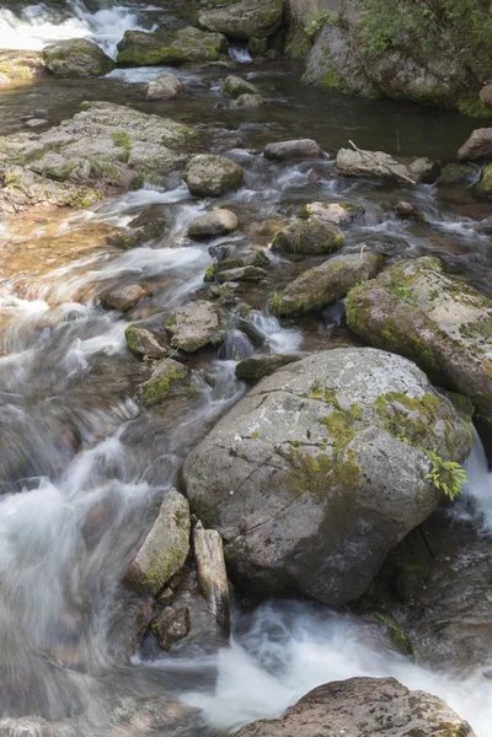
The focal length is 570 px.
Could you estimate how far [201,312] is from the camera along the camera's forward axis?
6.90m

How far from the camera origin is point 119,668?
3.85m

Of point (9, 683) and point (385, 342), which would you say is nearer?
point (9, 683)

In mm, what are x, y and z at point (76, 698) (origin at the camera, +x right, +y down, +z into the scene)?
(-1072, 2093, 3588)

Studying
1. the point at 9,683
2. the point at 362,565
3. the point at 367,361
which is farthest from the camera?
the point at 367,361

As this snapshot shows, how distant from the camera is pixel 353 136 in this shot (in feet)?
42.2

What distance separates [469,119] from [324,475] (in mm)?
12247

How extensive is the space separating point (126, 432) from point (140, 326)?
1805mm

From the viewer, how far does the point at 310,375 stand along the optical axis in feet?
16.6

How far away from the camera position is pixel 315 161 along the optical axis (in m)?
11.6

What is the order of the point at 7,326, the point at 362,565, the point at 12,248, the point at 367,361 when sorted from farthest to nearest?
1. the point at 12,248
2. the point at 7,326
3. the point at 367,361
4. the point at 362,565

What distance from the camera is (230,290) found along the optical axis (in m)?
7.54

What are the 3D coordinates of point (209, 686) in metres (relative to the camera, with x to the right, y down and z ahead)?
(-0.25, 2.15, 3.83)

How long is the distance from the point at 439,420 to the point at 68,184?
8590 millimetres

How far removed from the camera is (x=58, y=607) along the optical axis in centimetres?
426

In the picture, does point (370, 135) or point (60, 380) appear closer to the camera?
point (60, 380)

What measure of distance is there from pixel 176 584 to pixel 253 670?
806 millimetres

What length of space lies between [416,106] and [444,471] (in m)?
13.0

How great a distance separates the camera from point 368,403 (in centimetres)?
470

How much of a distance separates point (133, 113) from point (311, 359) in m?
10.8

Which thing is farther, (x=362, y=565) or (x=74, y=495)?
(x=74, y=495)

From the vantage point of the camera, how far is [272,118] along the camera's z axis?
47.1 ft

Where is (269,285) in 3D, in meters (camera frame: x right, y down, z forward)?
(0.32, -1.12, 7.63)
